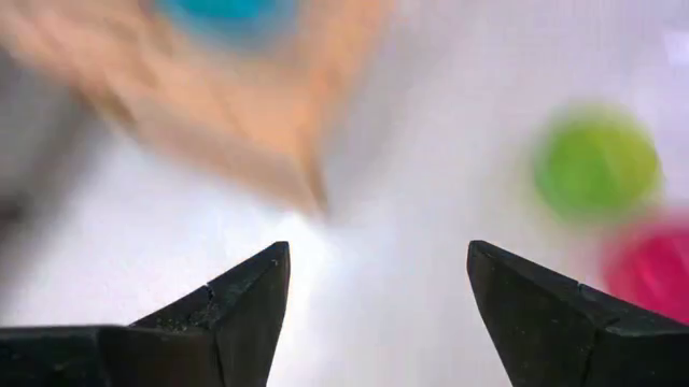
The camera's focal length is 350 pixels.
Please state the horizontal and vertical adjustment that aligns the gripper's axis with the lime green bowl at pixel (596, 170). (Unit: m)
0.279 metres right, 0.052 metres down
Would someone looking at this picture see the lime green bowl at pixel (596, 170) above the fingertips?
yes
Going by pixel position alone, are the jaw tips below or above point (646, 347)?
above
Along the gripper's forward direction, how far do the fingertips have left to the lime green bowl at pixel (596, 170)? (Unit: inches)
approximately 11.5 inches
